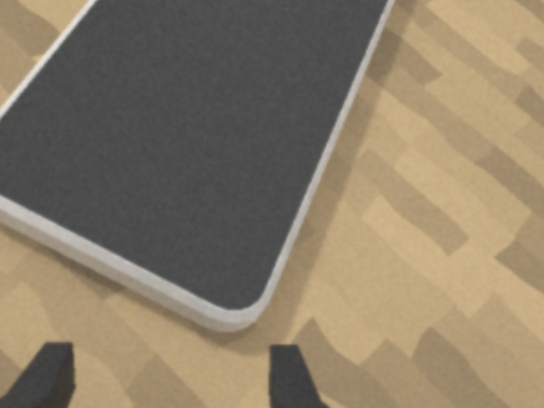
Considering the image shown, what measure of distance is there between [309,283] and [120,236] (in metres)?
0.04

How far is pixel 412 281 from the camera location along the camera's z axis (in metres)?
0.18

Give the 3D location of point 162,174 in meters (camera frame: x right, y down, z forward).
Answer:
(-0.024, -0.006, 0.166)

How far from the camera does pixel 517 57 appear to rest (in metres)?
0.24

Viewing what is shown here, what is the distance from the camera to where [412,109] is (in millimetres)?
216

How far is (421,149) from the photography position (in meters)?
0.21

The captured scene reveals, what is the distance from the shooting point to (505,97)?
0.761 feet

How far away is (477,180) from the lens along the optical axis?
21.0cm

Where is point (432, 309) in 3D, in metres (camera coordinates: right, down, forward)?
(0.037, 0.025, 0.182)

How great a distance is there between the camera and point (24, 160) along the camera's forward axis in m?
0.16

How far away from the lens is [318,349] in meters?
0.17
